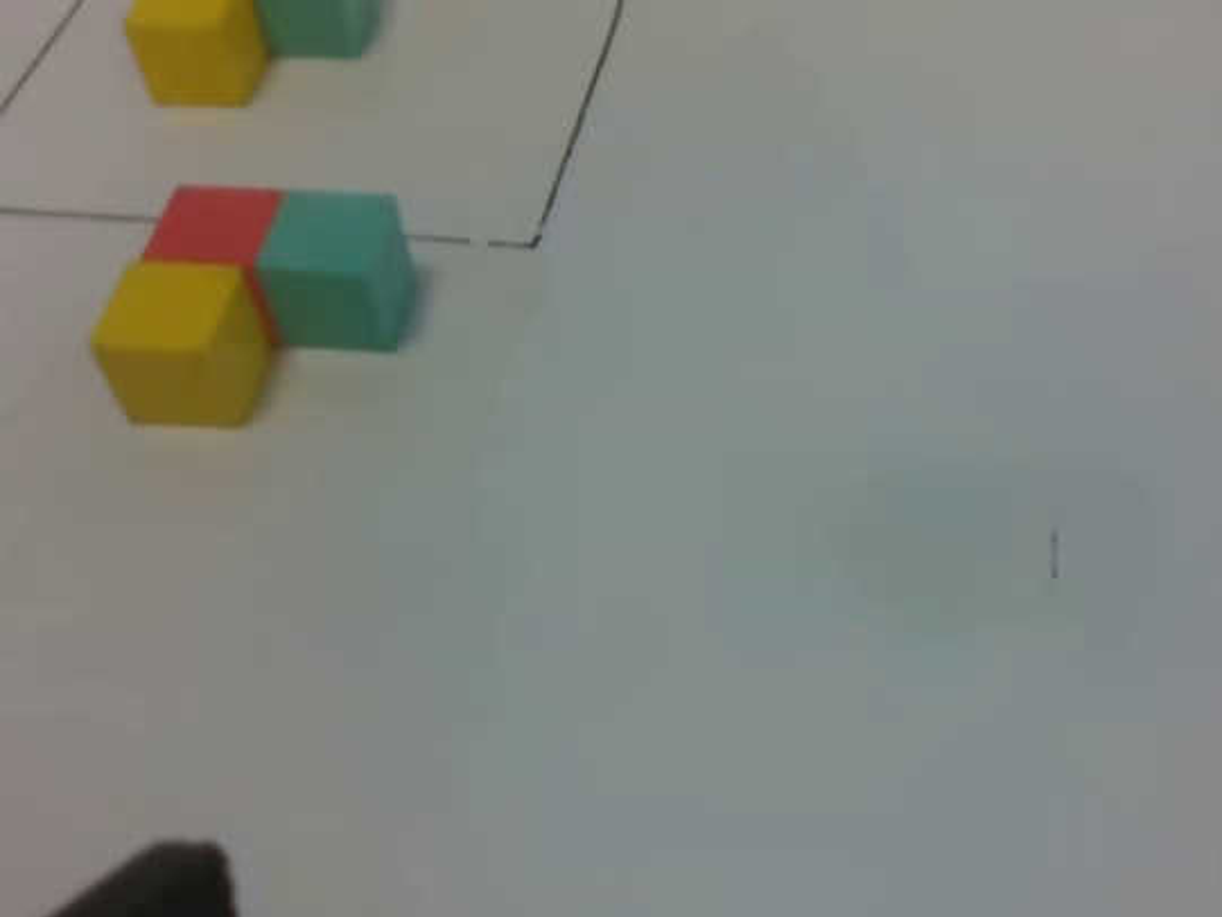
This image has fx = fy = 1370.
Measured from the camera, the red cube at column 208, row 224 is forty-nine centimetres away.
The width across the yellow cube at column 184, row 344 works out to six centimetres.
The breadth of the teal cube at column 333, row 265 is about six centimetres.
